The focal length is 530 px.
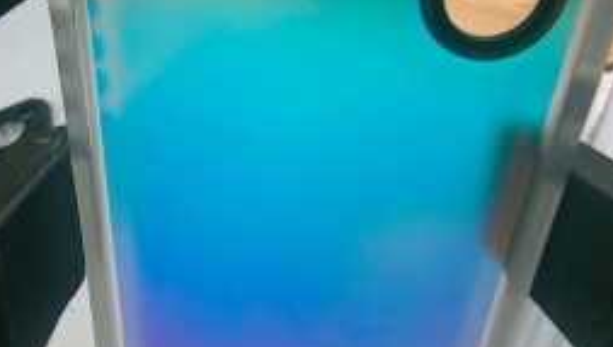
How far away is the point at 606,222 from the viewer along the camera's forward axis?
0.077 meters

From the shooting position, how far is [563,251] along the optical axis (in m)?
0.085

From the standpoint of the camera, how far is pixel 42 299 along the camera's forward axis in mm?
76

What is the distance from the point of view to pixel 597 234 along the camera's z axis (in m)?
0.078

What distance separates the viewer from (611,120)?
32.5 cm

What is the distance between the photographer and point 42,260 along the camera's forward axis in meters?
0.075

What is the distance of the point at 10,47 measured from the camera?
0.493 m

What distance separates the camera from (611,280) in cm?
7.7

